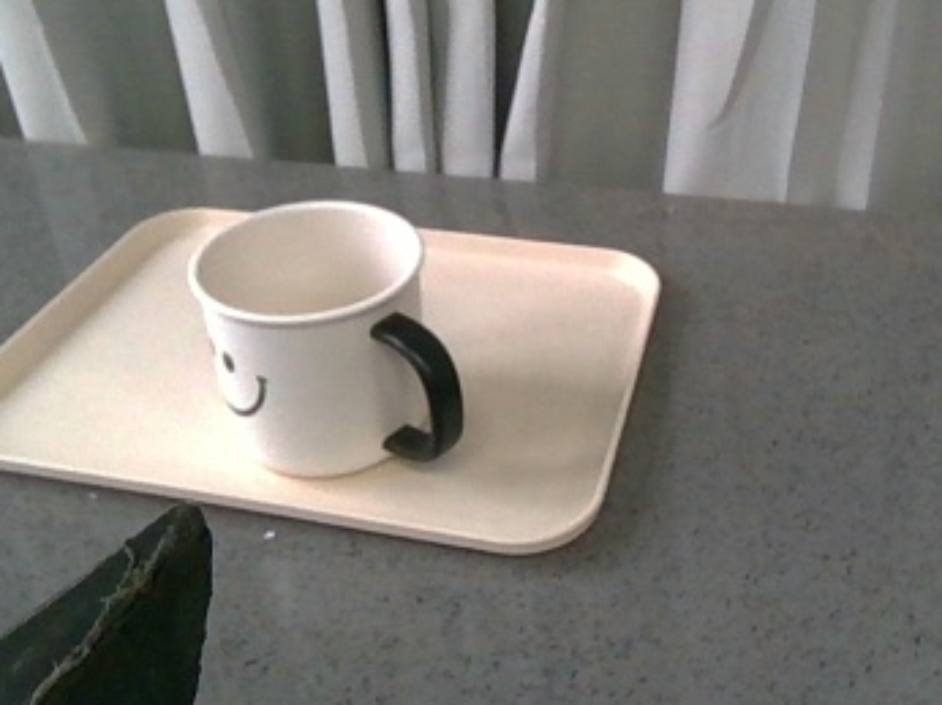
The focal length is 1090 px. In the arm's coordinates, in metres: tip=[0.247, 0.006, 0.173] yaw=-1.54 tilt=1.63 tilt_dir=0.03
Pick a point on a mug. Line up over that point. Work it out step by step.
Mug: pixel (333, 368)
Spot straight below the gripper: below the image
Gap right in the image ≈ -0.104 m
Gap up in the image ≈ 0.279 m
Image right, in the arm's axes = (cos(yaw), sin(yaw)) = (cos(-1.54), sin(-1.54)) = (0.031, -1.000)
Image up, in the arm's axes = (-sin(yaw), cos(yaw)) = (1.000, 0.031)
Move = gap right × image right + gap up × image up = -0.104 × (0.031, -1.000) + 0.279 × (1.000, 0.031) = (0.276, 0.113) m
New position = tip + move = (0.247, 0.006) + (0.276, 0.113) = (0.523, 0.119) m
Distance to move = √(0.276² + 0.113²) = 0.298 m
Lined up before moving (within 0.02 m)? 0.298 ≥ 0.02, so no
